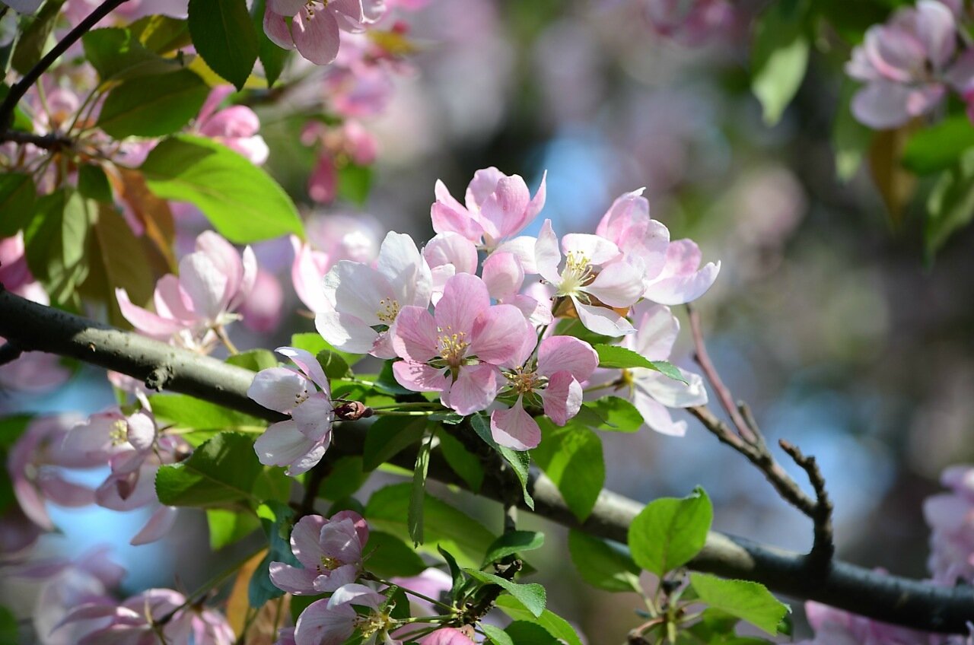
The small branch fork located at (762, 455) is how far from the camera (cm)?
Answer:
46.9 cm
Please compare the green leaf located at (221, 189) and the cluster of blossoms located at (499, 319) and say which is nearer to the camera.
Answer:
the cluster of blossoms
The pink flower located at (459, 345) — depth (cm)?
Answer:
37.4 cm
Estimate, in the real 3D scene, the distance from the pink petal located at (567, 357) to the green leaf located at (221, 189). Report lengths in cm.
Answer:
17.4 cm
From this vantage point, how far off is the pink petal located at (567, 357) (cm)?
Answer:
37.7 cm
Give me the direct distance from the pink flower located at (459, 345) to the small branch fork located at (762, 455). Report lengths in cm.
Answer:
14.3 cm
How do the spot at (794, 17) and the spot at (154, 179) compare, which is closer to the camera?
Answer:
the spot at (154, 179)
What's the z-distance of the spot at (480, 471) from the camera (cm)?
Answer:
42.5 cm
